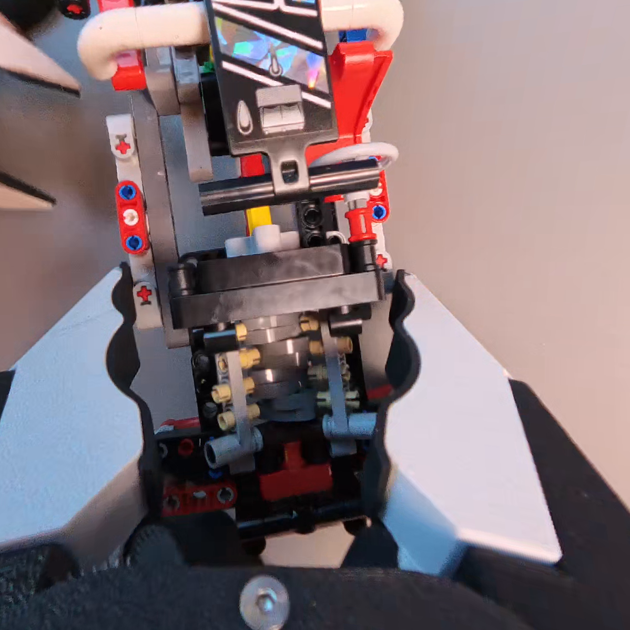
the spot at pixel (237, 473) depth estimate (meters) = 0.131
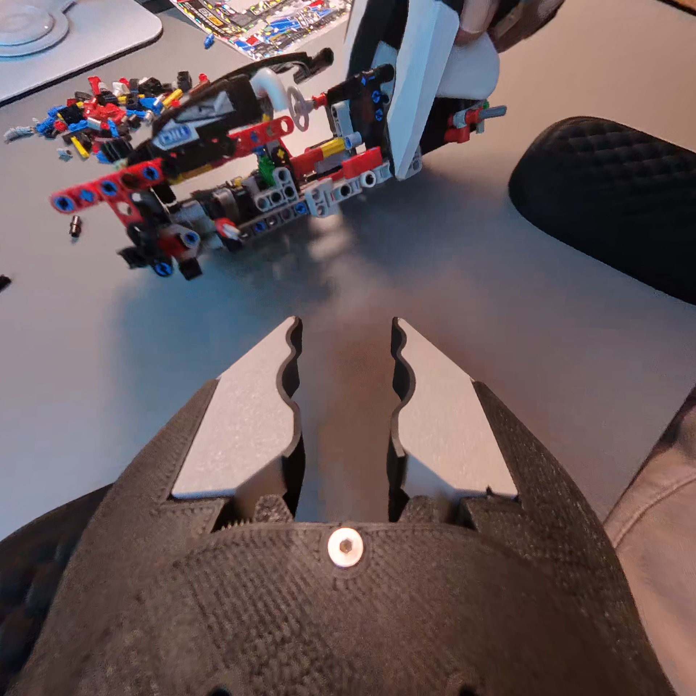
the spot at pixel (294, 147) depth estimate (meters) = 0.246
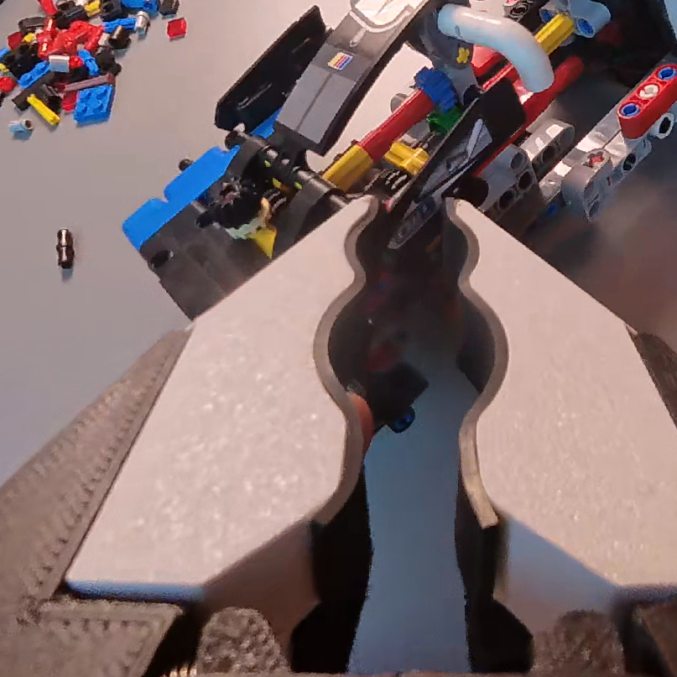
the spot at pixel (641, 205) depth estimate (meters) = 0.202
